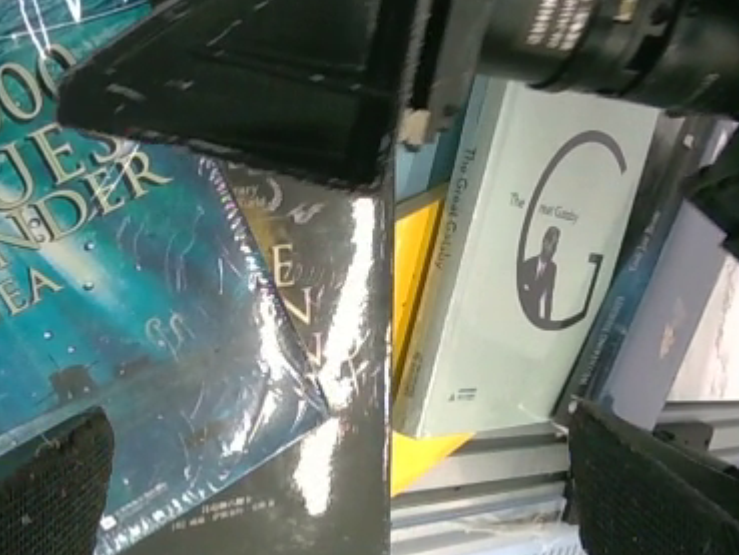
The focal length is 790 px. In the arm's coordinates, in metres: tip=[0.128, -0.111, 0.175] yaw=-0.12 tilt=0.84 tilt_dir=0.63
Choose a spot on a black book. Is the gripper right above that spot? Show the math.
Black book: at (295, 535)
Going straight down, the gripper lands at: (93, 284)
Gap right in the image ≈ 0.077 m
Gap up in the image ≈ -0.130 m
Image right, in the arm's axes = (cos(yaw), sin(yaw)) = (cos(-0.12), sin(-0.12)) = (0.993, -0.120)
Image up, in the arm's axes = (-sin(yaw), cos(yaw)) = (0.120, 0.993)
Move = gap right × image right + gap up × image up = 0.077 × (0.993, -0.120) + (-0.130) × (0.120, 0.993) = (0.061, -0.138) m
Target = tip + move = (0.128, -0.111) + (0.061, -0.138) = (0.189, -0.249) m
Length of the move = √(0.061² + (-0.138)²) = 0.151 m
Lined up (within 0.02 m)? 0.151 ≥ 0.02, so no
